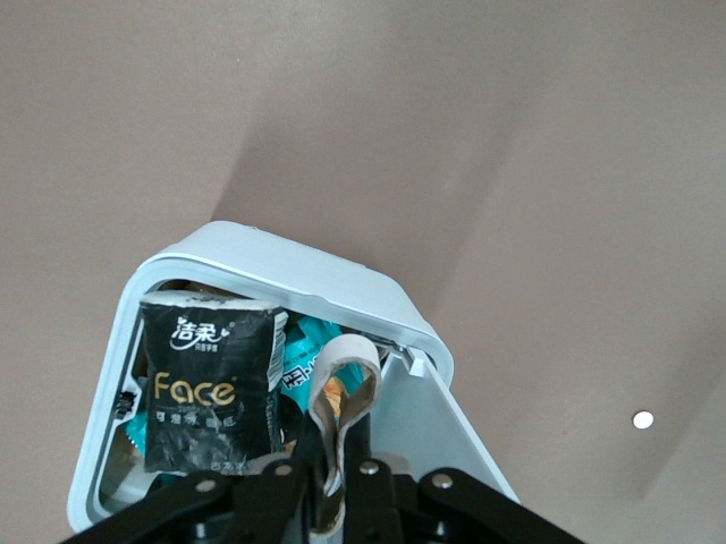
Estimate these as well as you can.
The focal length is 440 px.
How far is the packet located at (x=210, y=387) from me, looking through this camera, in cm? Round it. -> 18 centimeters.
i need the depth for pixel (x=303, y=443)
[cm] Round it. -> 13 centimeters.
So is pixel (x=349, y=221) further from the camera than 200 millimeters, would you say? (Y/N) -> Y.
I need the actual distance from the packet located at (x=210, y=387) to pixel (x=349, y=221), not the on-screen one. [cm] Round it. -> 16 centimeters.
